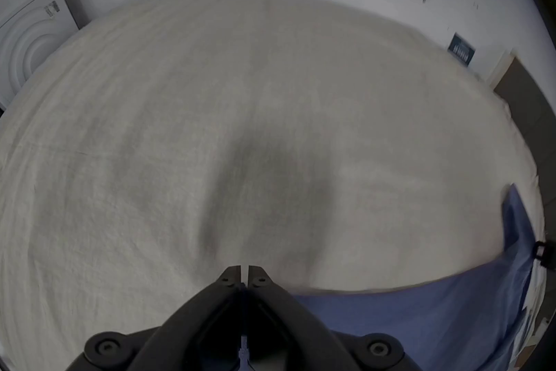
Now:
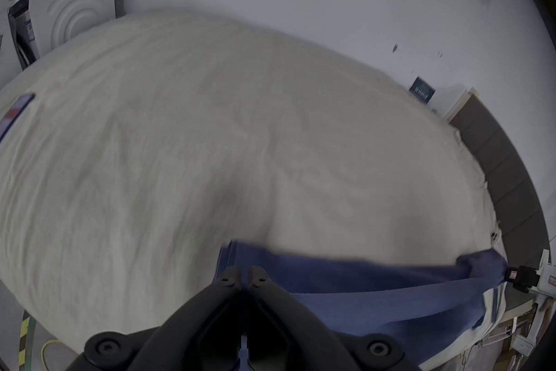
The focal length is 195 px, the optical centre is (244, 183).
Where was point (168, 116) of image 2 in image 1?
[80, 251]
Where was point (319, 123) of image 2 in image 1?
[357, 199]
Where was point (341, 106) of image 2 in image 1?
[392, 126]
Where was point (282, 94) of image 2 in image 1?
[278, 135]
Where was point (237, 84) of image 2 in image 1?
[184, 134]
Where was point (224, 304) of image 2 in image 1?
on the gripper
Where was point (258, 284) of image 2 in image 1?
on the gripper
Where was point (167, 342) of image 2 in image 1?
on the gripper
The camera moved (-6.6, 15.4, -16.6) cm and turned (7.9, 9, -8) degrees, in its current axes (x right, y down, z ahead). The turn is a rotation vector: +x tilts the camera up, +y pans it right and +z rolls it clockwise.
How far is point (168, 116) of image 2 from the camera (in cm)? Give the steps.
Same point in image 1: (80, 251)
Lens distortion: too large to triangulate
Depth by eye ≈ 26.2 cm
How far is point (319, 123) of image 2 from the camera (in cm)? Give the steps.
Same point in image 1: (357, 199)
Lens distortion: too large to triangulate
Depth by eye ≈ 32.3 cm
